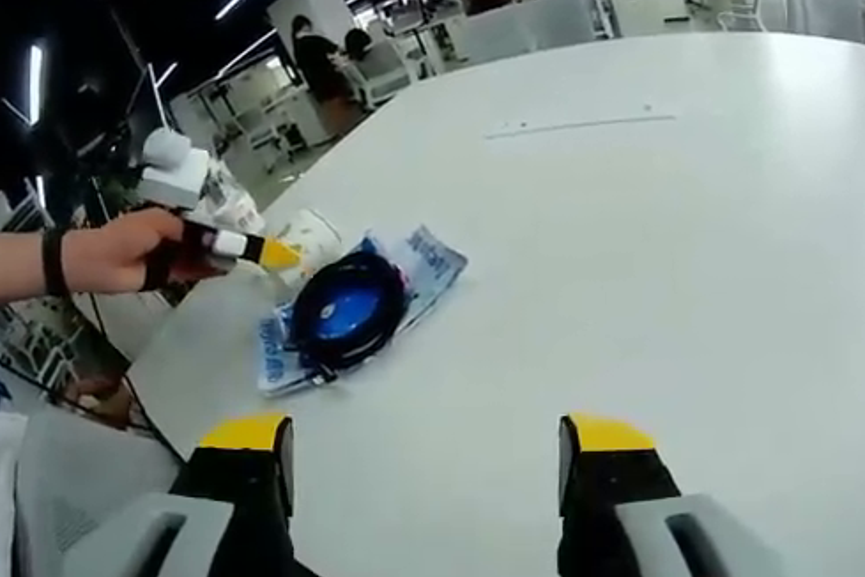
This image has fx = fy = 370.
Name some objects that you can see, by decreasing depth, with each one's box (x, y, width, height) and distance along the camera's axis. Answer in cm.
white office chair: [246, 119, 41, 54], 451.9 cm
white office chair: [348, 41, 66, 67], 284.6 cm
white office chair: [455, 5, 81, 59], 106.2 cm
white paper cup: [276, 209, 67, 85], 40.7 cm
black cable coil: [290, 251, 117, 130], 28.8 cm

